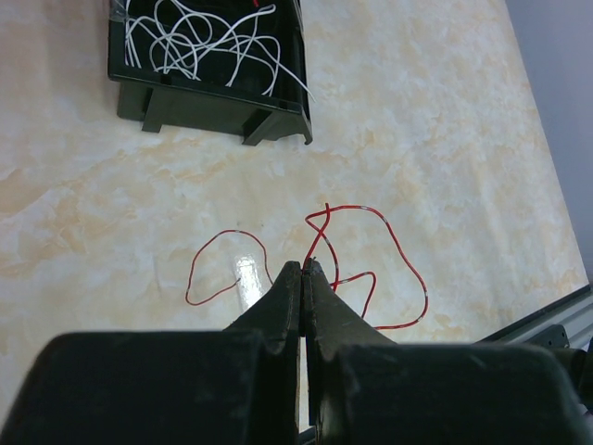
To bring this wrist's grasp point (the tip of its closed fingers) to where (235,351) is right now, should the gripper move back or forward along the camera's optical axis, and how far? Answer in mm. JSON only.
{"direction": "back", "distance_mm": 116}

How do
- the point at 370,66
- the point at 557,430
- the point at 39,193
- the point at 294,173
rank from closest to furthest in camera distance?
the point at 557,430 < the point at 39,193 < the point at 294,173 < the point at 370,66

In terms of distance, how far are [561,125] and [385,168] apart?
19.01 inches

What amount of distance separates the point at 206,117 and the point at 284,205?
11.2 centimetres

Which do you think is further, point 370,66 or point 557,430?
point 370,66

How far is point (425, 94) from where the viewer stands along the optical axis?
505mm

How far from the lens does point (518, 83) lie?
2.110 ft

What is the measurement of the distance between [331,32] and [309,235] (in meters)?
0.26

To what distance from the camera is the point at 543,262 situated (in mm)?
571

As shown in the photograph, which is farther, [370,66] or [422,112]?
[422,112]

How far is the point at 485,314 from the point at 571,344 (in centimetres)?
20.9

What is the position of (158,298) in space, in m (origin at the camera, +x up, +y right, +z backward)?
(-0.060, -0.114, -0.288)

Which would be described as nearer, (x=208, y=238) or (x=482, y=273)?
(x=208, y=238)

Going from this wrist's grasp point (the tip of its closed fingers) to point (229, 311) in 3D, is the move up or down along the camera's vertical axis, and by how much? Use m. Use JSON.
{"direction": "down", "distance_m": 0.057}

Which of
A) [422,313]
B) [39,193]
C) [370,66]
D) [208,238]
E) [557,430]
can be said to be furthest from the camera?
[370,66]

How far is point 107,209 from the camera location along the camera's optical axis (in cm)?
28.2

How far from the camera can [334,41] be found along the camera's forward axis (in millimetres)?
438

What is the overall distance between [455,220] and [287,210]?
252mm

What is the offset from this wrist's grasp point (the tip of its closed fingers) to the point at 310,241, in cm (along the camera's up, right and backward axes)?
(0.1, 0.9, -21.7)

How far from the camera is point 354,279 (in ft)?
1.26

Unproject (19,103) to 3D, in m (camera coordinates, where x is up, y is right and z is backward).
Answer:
(0.089, -0.210, -0.267)

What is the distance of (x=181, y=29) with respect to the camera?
320mm

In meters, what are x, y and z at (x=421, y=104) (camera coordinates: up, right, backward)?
(0.163, 0.165, -0.495)

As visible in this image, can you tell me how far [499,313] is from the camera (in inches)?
19.38

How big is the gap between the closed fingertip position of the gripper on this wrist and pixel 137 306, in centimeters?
18.8

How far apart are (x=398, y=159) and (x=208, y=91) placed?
0.895 feet

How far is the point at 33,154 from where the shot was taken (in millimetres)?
265
